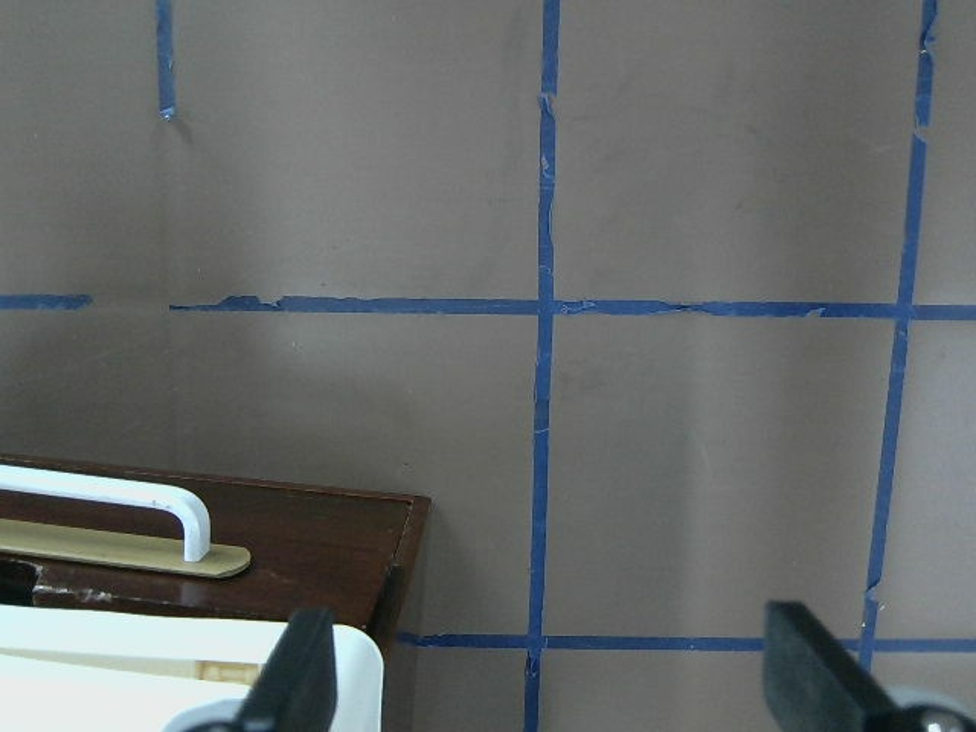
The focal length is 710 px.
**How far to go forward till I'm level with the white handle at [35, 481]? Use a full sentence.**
Only counting the approach direction, the white handle at [35, 481] is forward of the fingertip plane by 15.6 cm.

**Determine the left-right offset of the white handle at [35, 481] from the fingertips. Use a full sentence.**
The left/right displacement of the white handle at [35, 481] relative to the tool tip is 21.6 cm to the left.

